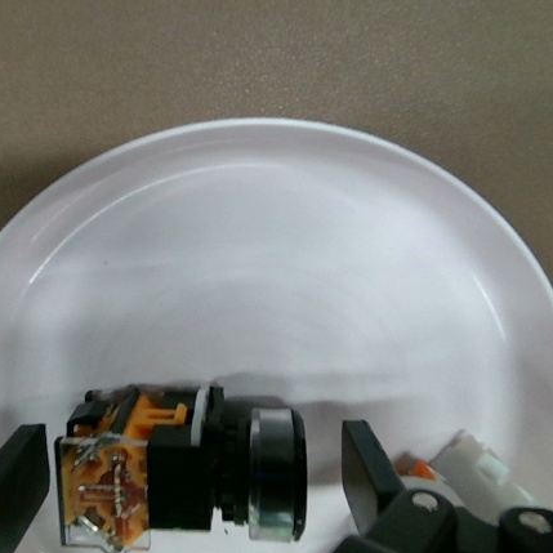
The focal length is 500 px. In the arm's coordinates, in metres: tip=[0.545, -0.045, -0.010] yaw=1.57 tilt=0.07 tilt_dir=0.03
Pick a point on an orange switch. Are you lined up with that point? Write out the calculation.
Orange switch: pixel (159, 468)
Going straight down, the gripper lands at: (194, 431)
Gap right in the image ≈ -0.007 m
Gap up in the image ≈ 0.009 m (measured parallel to the ground, though from here the point appears below the landing spot)
Image right, in the arm's axes = (cos(yaw), sin(yaw)) = (cos(1.57), sin(1.57)) = (0.001, 1.000)
Image up, in the arm's axes = (-sin(yaw), cos(yaw)) = (-1.000, 0.001)
Move = gap right * image right + gap up * image up = -0.007 * (0.001, 1.000) + 0.009 * (-1.000, 0.001) = (-0.009, -0.007) m
Goal = tip + move = (0.545, -0.045) + (-0.009, -0.007) = (0.536, -0.052) m
Length of the move = sqrt((-0.009)^2 + (-0.007)^2) = 0.011 m
Lined up (within 0.02 m)? 0.011 < 0.02, so yes
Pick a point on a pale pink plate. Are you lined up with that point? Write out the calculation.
Pale pink plate: pixel (264, 261)
Going straight down, the gripper lands at: (194, 431)
Gap right in the image ≈ 0.023 m
Gap up in the image ≈ 0.058 m
Image right, in the arm's axes = (cos(yaw), sin(yaw)) = (cos(1.57), sin(1.57)) = (0.001, 1.000)
Image up, in the arm's axes = (-sin(yaw), cos(yaw)) = (-1.000, 0.001)
Move = gap right * image right + gap up * image up = 0.023 * (0.001, 1.000) + 0.058 * (-1.000, 0.001) = (-0.058, 0.023) m
Goal = tip + move = (0.545, -0.045) + (-0.058, 0.023) = (0.487, -0.022) m
Length of the move = sqrt((-0.058)^2 + 0.023^2) = 0.062 m
Lined up (within 0.02 m)? 0.062 >= 0.02, so no
